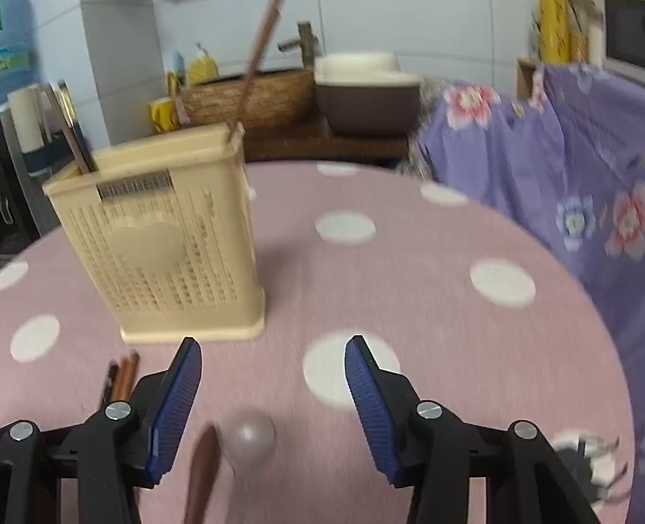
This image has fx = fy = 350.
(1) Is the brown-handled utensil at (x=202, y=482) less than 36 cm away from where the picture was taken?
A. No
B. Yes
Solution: B
